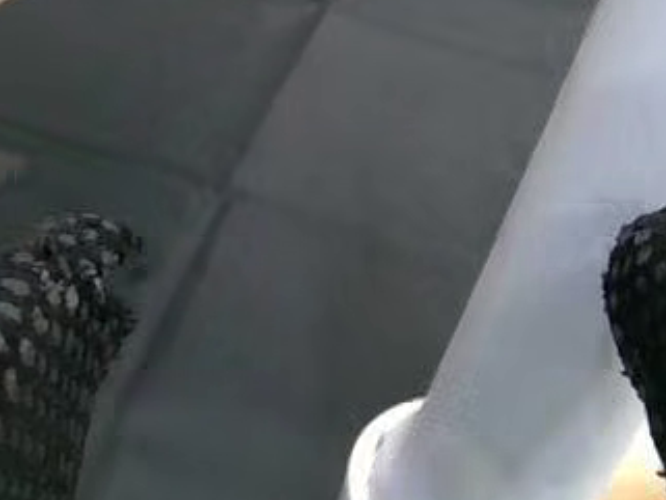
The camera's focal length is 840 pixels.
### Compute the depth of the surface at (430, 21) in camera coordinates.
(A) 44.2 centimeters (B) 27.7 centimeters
(A) 44.2 centimeters

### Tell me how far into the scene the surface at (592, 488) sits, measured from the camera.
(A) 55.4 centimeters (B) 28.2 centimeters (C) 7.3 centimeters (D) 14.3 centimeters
(D) 14.3 centimeters

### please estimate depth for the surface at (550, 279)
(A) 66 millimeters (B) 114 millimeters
(B) 114 millimeters

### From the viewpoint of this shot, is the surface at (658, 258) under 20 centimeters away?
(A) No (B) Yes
(B) Yes

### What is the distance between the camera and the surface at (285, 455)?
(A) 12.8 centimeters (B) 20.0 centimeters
(B) 20.0 centimeters

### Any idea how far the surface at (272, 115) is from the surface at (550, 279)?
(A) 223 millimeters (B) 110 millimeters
(A) 223 millimeters

